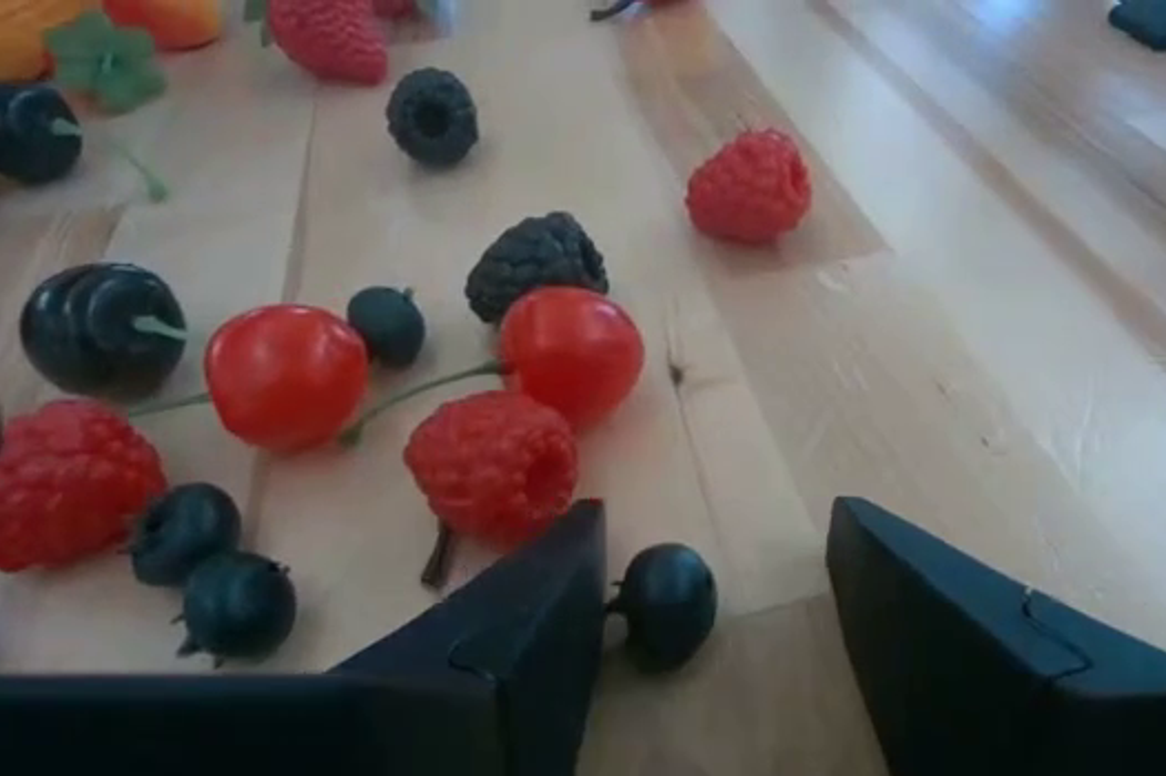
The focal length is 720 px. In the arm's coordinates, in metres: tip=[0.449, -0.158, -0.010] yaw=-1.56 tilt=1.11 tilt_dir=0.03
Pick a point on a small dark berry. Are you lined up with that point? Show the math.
Small dark berry: at (666, 599)
Going straight down, the gripper lands at: (731, 543)
Offset right in the picture ≈ -0.009 m
Offset up in the picture ≈ -0.014 m
Picture right, in the arm's axes = (cos(yaw), sin(yaw)) = (cos(-1.56), sin(-1.56)) = (0.011, -1.000)
Picture up, in the arm's axes = (-sin(yaw), cos(yaw)) = (1.000, 0.011)
Move = offset right * picture right + offset up * picture up = -0.009 * (0.011, -1.000) + (-0.014) * (1.000, 0.011) = (-0.014, 0.009) m
Target = tip + move = (0.449, -0.158) + (-0.014, 0.009) = (0.435, -0.149) m
Length of the move = sqrt((-0.014)^2 + 0.009^2) = 0.017 m
Lined up (within 0.02 m)? 0.017 < 0.02, so yes
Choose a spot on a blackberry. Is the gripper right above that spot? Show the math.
Blackberry: at (539, 258)
Going straight down, the gripper lands at: (731, 543)
Offset right in the picture ≈ -0.031 m
Offset up in the picture ≈ 0.048 m
Picture right, in the arm's axes = (cos(yaw), sin(yaw)) = (cos(-1.56), sin(-1.56)) = (0.011, -1.000)
Picture up, in the arm's axes = (-sin(yaw), cos(yaw)) = (1.000, 0.011)
Move = offset right * picture right + offset up * picture up = -0.031 * (0.011, -1.000) + 0.048 * (1.000, 0.011) = (0.048, 0.032) m
Target = tip + move = (0.449, -0.158) + (0.048, 0.032) = (0.497, -0.126) m
Length of the move = sqrt(0.048^2 + 0.032^2) = 0.058 m
Lined up (within 0.02 m)? 0.058 >= 0.02, so no
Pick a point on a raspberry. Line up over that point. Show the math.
Raspberry: at (488, 457)
Going straight down, the gripper lands at: (731, 543)
Offset right in the picture ≈ -0.034 m
Offset up in the picture ≈ 0.003 m
Picture right, in the arm's axes = (cos(yaw), sin(yaw)) = (cos(-1.56), sin(-1.56)) = (0.011, -1.000)
Picture up, in the arm's axes = (-sin(yaw), cos(yaw)) = (1.000, 0.011)
Move = offset right * picture right + offset up * picture up = -0.034 * (0.011, -1.000) + 0.003 * (1.000, 0.011) = (0.003, 0.034) m
Target = tip + move = (0.449, -0.158) + (0.003, 0.034) = (0.452, -0.124) m
Length of the move = sqrt(0.003^2 + 0.034^2) = 0.034 m
Already lined up (within 0.02 m)? 0.034 >= 0.02, so no
